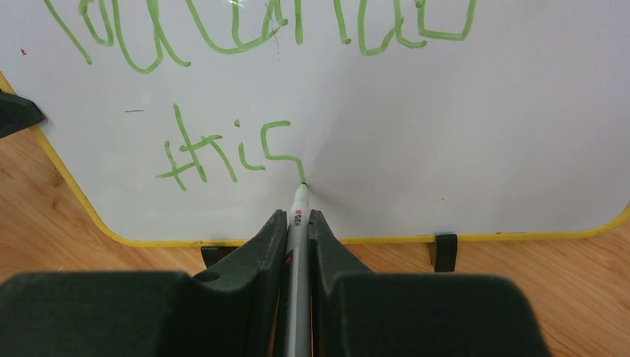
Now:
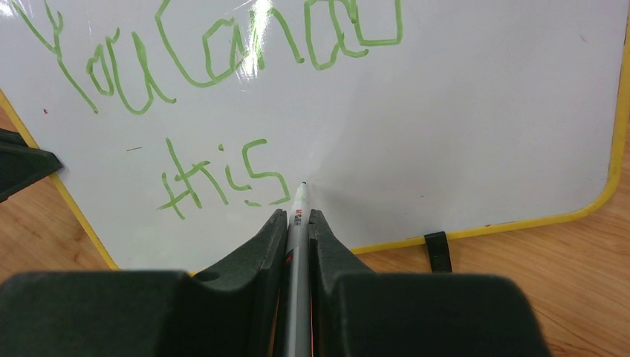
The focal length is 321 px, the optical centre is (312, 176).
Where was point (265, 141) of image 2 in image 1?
[289, 124]
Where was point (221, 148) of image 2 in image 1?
[236, 124]
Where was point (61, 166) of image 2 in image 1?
[43, 119]
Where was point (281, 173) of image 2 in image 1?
[301, 159]
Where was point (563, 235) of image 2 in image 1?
[562, 245]
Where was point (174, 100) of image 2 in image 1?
[189, 64]
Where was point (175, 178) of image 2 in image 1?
[180, 149]
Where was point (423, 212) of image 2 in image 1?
[439, 214]
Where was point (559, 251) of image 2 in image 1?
[555, 260]
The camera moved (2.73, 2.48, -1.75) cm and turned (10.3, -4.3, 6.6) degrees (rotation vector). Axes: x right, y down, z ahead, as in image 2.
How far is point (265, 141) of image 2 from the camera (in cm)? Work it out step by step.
Same point in image 1: (289, 124)
Lens distortion: small
With the camera's turn undone = (289, 124) rotated by (-10.3, 4.3, -6.6) degrees = (311, 184)
Disparity in x = 311 − 265 = 46 px
Pixels from centre = 311 − 312 = -1 px
Depth = (focal length × move right − pixels from centre × move ahead) ÷ disparity = (321 × 2.73 − (-1) × (-1.75)) ÷ 46 = (876.33 − 1.75) ÷ 46 = 874.58 ÷ 46 = 19.0 cm
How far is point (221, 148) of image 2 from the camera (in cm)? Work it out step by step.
Same point in image 1: (236, 124)
Lens distortion: small
With the camera's turn undone = (236, 124) rotated by (-10.3, 4.3, -6.6) degrees = (260, 190)
Disparity in y = 190 − 148 = 42 px
Pixels from centre = 190 − 176 = 14 px
Depth = (focal length × move down − pixels from centre × move ahead) ÷ disparity = (321 × 2.48 − 14 × (-1.75)) ÷ 42 = (796.08 − (-24.5)) ÷ 42 = 820.58 ÷ 42 = 19.5 cm
